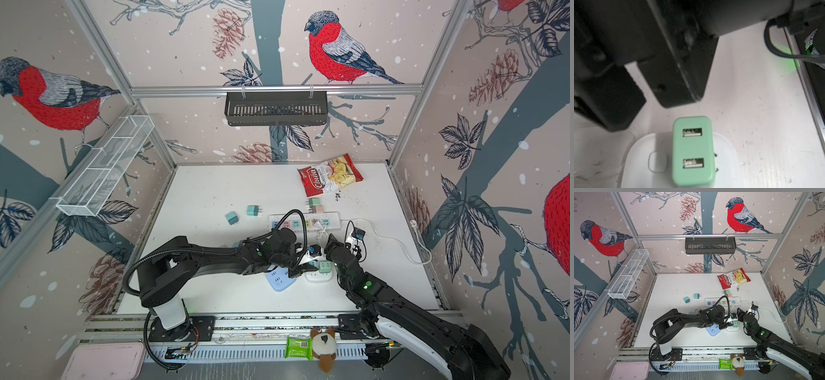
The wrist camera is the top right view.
nearer of the white socket block at (x=730, y=165) and the mint charger at (x=692, y=153) - The mint charger
point (x=596, y=173) depth estimate - 17 cm
point (x=787, y=144) depth value - 19 cm
farther from camera (point (x=644, y=182) vs point (x=586, y=145)) - Point (x=586, y=145)
